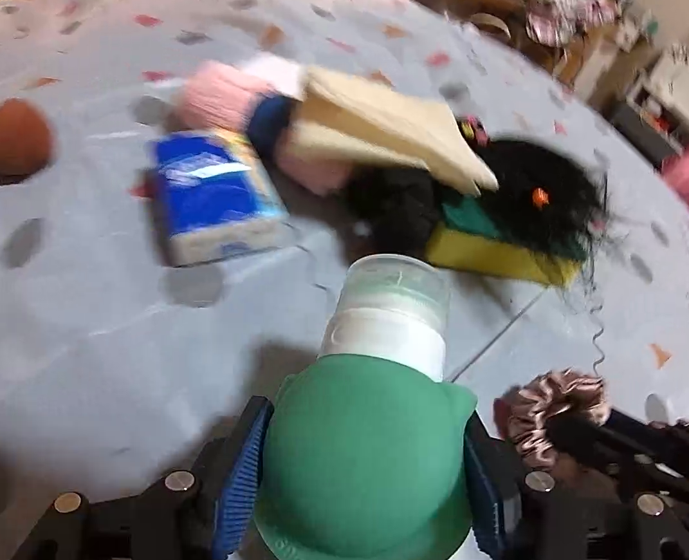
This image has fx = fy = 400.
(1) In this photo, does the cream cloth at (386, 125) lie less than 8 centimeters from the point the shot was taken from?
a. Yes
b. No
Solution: b
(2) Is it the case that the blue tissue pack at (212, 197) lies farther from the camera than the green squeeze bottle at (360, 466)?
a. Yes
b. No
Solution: a
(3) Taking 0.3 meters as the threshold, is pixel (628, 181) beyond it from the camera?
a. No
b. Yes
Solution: b
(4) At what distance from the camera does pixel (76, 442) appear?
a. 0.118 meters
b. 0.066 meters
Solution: a
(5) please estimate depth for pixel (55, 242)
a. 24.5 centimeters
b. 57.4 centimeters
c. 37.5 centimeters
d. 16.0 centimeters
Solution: d
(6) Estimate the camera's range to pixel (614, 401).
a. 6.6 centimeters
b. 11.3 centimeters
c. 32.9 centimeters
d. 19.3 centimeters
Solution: d
